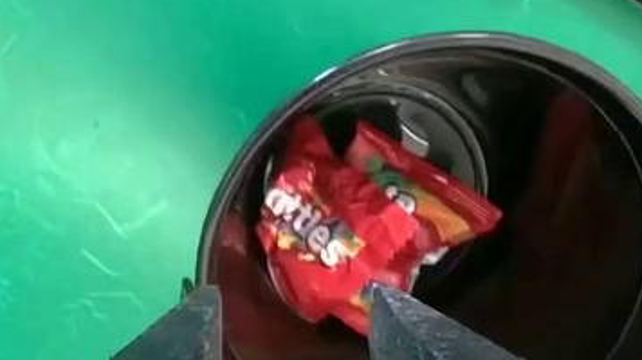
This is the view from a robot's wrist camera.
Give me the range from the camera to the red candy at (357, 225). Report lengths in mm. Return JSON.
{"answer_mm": 239}
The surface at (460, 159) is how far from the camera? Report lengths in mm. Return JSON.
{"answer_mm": 287}
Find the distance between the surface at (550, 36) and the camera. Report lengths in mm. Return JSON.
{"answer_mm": 285}
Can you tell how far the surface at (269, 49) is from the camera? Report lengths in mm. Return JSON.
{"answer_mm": 271}
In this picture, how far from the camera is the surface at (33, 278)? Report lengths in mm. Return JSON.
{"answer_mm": 280}
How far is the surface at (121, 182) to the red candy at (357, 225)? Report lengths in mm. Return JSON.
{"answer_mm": 118}
